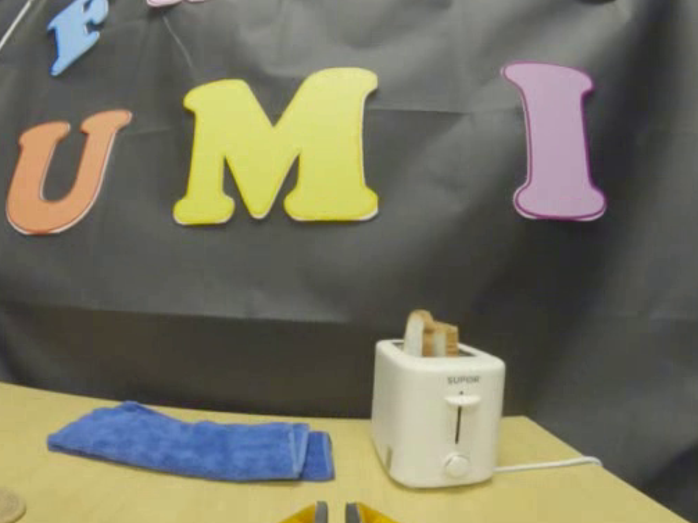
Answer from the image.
the spot at (111, 436) depth	505 mm
the folded blue towel at pixel (192, 446) z-depth	513 mm
depth to the white toaster at pixel (439, 415)	445 mm
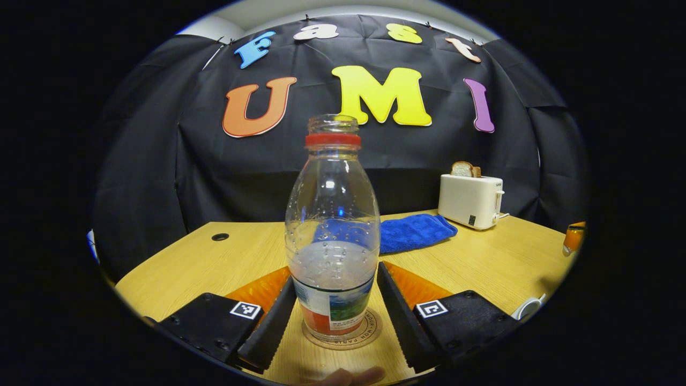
the spot at (252, 240) depth	352 mm
the spot at (393, 197) z-depth	503 mm
depth to the spot at (217, 207)	487 mm
